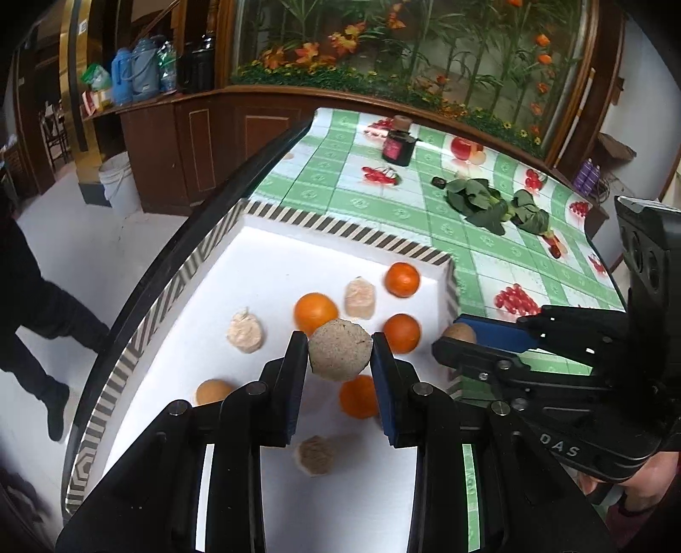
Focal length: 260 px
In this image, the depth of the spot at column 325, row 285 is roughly 0.236 metres.
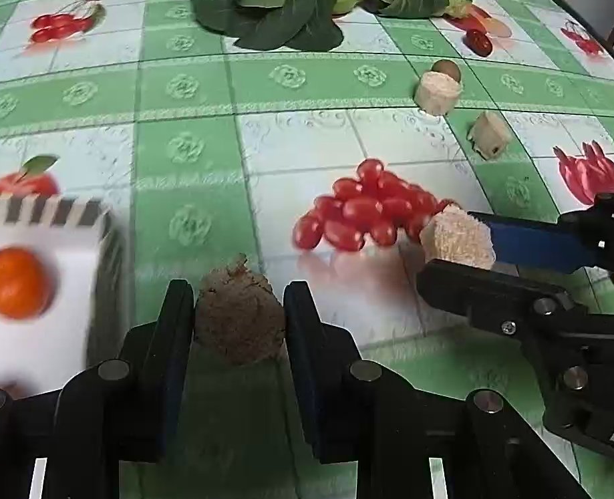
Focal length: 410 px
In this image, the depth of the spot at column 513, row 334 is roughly 0.120 metres.
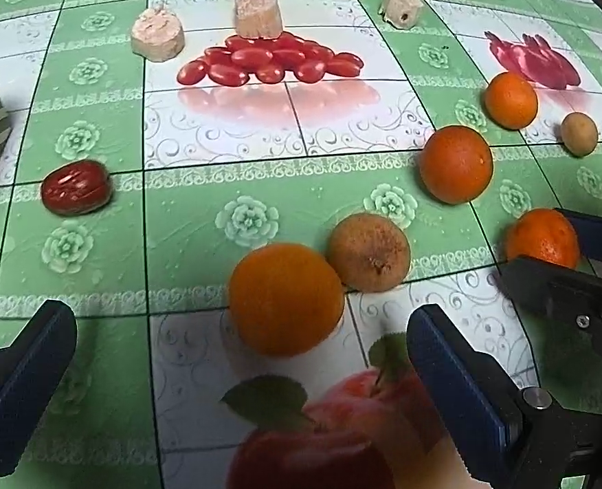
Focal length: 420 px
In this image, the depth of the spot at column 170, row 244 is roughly 0.147 metres.
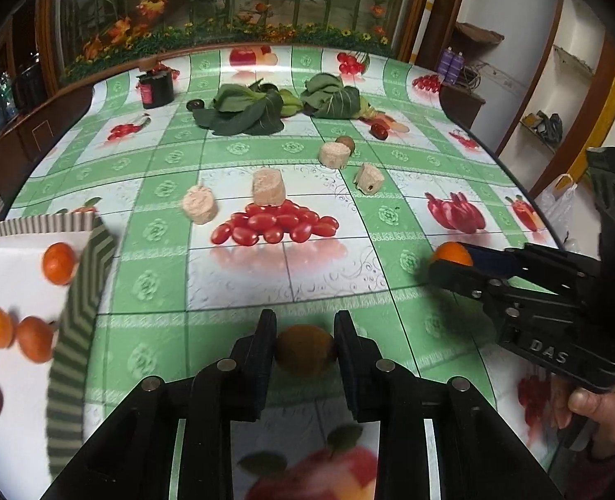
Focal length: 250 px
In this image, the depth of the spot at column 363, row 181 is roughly 0.221 metres.
